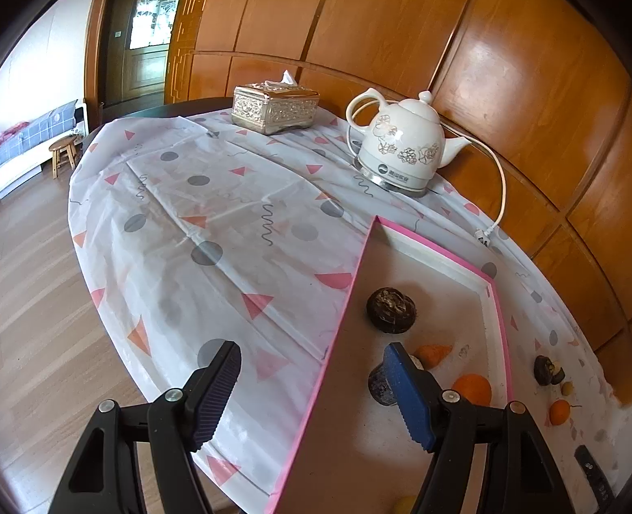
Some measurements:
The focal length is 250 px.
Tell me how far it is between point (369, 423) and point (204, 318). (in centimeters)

Roughly 14.2 centimeters.

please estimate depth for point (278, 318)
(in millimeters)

Close to 186 millimeters.

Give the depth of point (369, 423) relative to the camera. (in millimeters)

Approximately 142 millimeters.

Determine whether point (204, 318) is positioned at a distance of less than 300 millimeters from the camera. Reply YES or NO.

YES

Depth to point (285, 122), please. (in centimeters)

Roughly 47.2 centimeters from the viewpoint.

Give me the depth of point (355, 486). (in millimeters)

It's roughly 107 millimeters from the lens.

